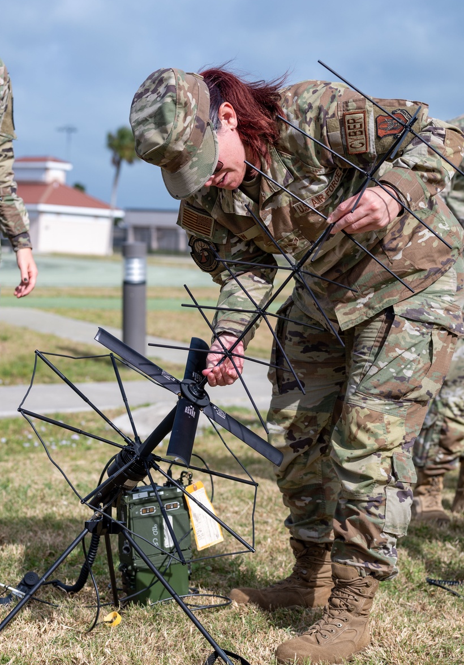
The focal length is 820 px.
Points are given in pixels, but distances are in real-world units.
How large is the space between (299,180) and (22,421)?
4.87 metres

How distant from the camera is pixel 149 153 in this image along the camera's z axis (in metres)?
2.42

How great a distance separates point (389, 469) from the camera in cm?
285

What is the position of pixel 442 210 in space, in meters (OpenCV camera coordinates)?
(0.77, -0.44, 3.00)

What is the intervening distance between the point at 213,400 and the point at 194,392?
17.8 feet

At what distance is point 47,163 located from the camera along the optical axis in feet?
222

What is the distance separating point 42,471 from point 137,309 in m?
4.65

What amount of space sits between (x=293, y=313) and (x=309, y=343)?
17cm

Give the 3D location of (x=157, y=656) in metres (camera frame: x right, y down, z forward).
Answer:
(-0.26, 1.13, 2.83)

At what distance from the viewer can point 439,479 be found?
4868 mm

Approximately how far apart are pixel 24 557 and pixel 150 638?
1.10 metres

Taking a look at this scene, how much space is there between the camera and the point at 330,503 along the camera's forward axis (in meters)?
3.31

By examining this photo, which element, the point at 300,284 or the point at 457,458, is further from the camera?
the point at 457,458

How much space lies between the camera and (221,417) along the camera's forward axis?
2725 millimetres

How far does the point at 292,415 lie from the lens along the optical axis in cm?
320

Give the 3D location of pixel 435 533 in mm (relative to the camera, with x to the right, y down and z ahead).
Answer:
(1116, 1098, 4455)

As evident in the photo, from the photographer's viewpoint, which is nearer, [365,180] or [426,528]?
[365,180]

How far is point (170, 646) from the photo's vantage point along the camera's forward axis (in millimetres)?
2920

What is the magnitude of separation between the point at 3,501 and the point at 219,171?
2863 mm

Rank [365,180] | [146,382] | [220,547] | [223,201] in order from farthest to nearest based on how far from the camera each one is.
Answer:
[146,382] → [220,547] → [223,201] → [365,180]

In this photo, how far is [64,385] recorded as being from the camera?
28.4 feet

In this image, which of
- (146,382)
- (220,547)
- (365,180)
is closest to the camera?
(365,180)
